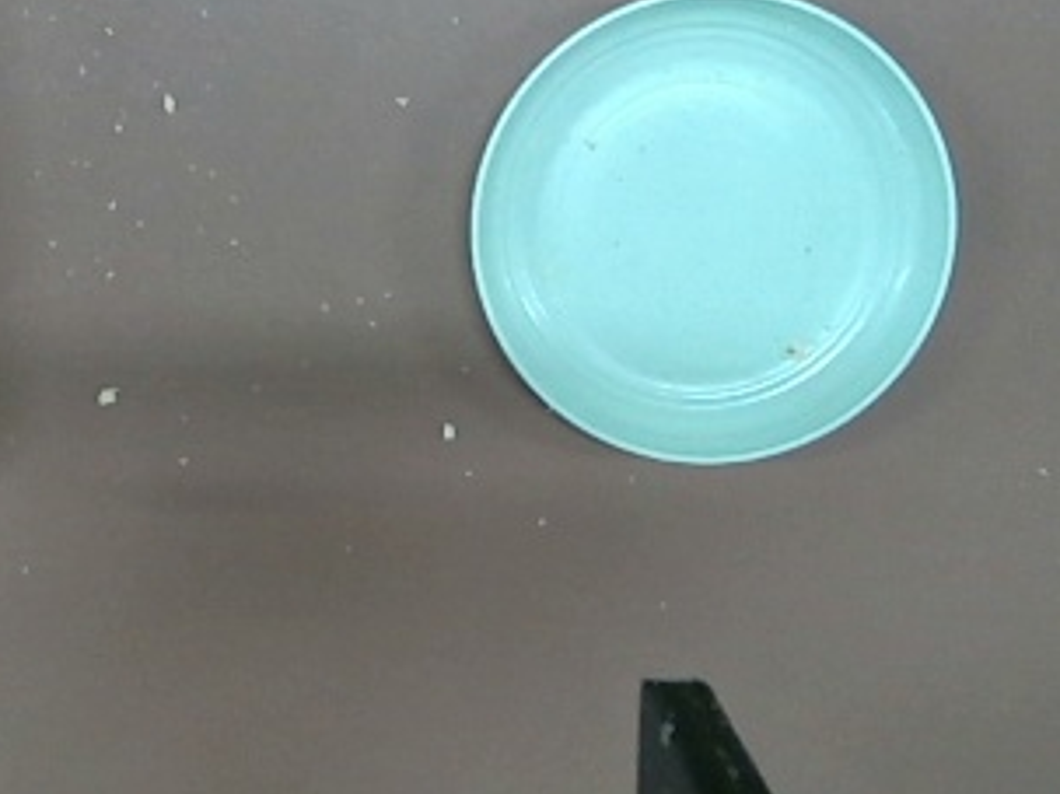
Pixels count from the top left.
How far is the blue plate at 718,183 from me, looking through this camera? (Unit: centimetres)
Looks like 57 centimeters.
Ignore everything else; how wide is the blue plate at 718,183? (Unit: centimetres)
I'd say 20 centimeters.
